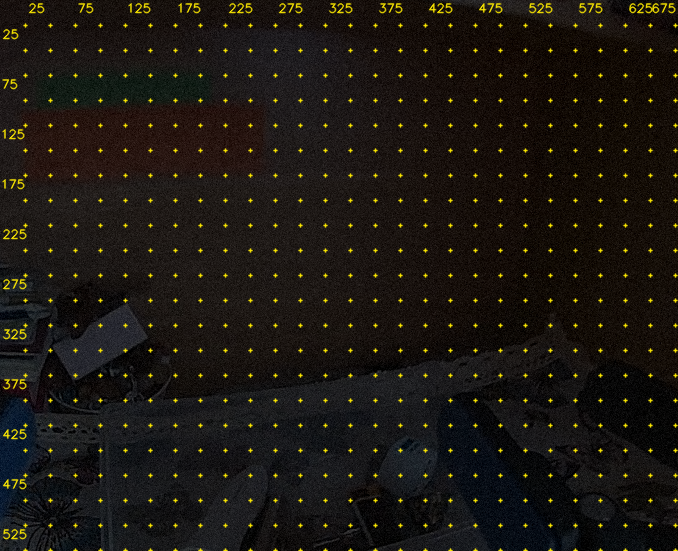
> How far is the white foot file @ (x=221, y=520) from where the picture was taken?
That's 0.289 m.
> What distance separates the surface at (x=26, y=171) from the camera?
Roughly 0.366 m from the viewpoint.
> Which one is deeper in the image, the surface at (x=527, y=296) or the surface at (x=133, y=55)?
the surface at (x=527, y=296)
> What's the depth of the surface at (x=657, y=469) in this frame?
Approximately 0.385 m.
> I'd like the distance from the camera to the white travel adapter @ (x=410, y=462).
It's 0.348 m away.
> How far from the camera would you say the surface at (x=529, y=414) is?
0.464 m.
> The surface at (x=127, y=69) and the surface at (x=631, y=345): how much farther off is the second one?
The surface at (x=631, y=345) is 0.071 m farther back.
